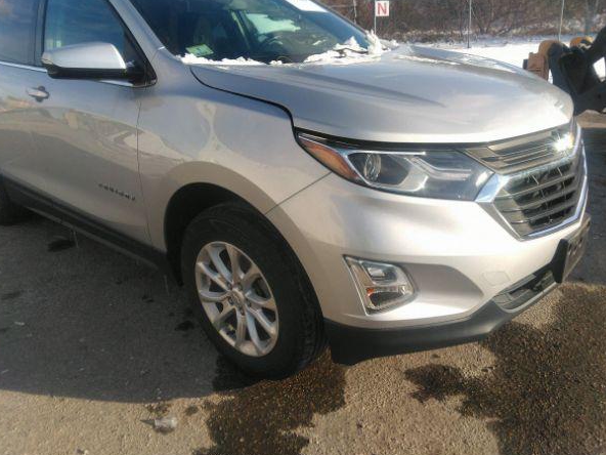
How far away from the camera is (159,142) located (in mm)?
2274

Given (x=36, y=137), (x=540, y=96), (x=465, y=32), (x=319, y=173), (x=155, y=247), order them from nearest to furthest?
(x=319, y=173), (x=540, y=96), (x=155, y=247), (x=36, y=137), (x=465, y=32)

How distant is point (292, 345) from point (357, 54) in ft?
5.18

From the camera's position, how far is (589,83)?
604cm

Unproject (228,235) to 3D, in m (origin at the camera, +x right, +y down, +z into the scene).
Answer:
(-0.30, 0.03, 2.13)

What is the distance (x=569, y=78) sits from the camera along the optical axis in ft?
20.2

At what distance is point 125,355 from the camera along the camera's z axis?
264cm

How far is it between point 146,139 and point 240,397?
121cm

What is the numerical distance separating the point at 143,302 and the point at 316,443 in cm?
148

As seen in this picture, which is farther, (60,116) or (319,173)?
(60,116)

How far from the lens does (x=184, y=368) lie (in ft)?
8.35

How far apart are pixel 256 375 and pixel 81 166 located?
145cm

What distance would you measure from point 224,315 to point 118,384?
0.60 metres

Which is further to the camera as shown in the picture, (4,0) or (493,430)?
(4,0)

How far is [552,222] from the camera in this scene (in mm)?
2056

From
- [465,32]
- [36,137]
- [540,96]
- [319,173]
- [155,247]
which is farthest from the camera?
[465,32]

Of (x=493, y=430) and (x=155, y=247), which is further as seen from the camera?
(x=155, y=247)

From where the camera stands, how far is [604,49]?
228 inches

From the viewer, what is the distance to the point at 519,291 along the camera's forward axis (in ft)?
6.64

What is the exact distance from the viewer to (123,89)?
2473 mm

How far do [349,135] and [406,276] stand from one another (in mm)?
516

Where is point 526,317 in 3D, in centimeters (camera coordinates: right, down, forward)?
(121, 48, 286)

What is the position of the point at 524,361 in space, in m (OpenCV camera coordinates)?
(1.05, 0.63, 2.52)
